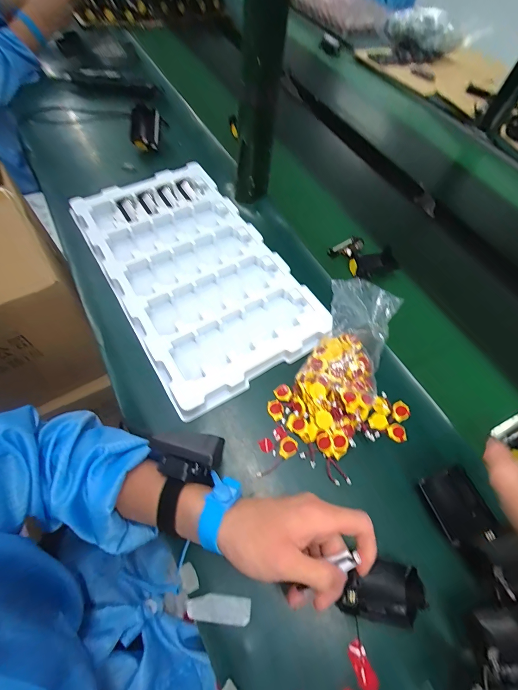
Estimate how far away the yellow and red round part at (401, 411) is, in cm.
40.7
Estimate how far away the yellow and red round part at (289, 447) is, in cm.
37.5
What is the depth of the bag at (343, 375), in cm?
40.2
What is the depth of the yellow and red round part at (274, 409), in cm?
40.1
